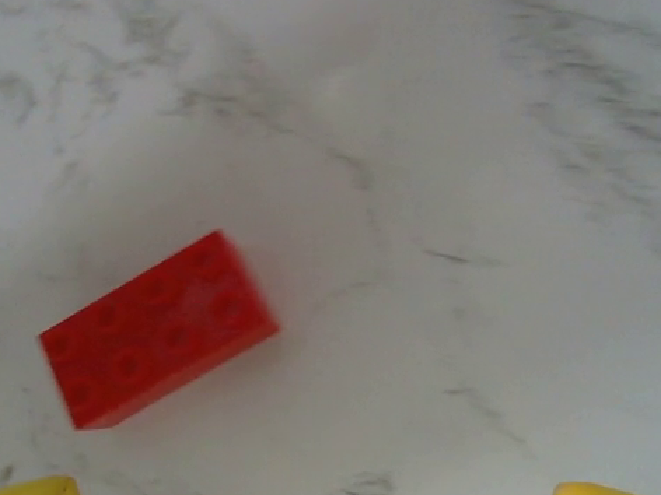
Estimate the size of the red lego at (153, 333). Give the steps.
True size ≈ 6.3 cm
Opposite edges: (59, 388), (251, 278)
Apparent size = √((251 − 59)² + (388 − 278)²) = 221 px
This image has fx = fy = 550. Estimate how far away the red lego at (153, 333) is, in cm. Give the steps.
Depth = focal length × true size / apparent size = 550 × 6.3 / 221 = 15.7 cm
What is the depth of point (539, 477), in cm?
14.9
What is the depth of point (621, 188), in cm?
16.0
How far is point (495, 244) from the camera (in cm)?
16.3
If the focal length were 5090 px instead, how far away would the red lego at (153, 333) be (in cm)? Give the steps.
Depth = focal length × true size / apparent size = 5090 × 6.3 / 221 = 145.1 cm
